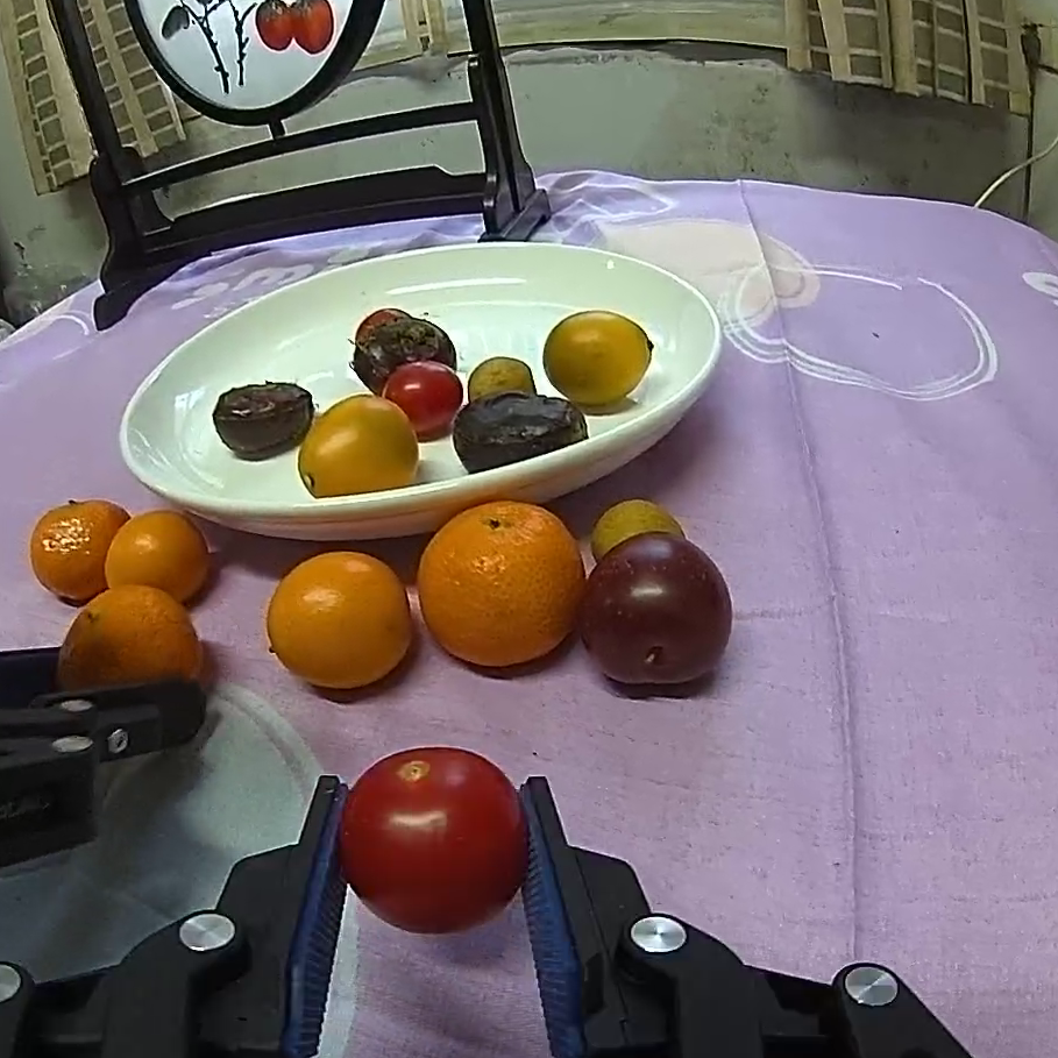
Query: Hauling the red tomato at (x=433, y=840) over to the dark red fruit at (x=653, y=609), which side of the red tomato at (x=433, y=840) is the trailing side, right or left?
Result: left
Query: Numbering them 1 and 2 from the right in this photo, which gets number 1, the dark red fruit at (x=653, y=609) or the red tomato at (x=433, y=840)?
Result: the dark red fruit
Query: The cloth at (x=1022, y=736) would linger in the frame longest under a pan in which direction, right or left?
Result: right
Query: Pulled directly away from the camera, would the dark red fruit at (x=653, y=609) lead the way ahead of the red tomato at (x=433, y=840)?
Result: yes
